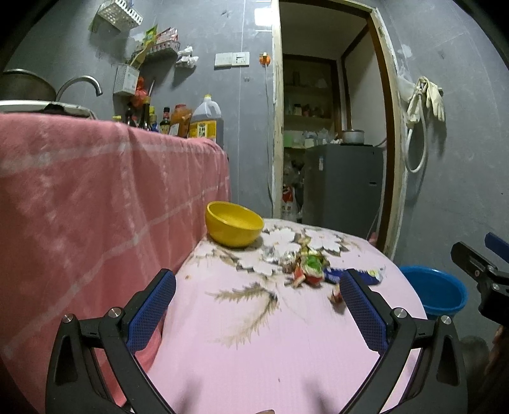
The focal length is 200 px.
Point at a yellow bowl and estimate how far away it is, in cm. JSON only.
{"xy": [228, 230], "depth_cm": 39.4}
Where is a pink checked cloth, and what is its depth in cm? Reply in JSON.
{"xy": [103, 204], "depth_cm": 14.7}
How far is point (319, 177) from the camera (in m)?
1.33
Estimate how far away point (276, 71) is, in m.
0.76
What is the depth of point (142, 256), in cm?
20.9
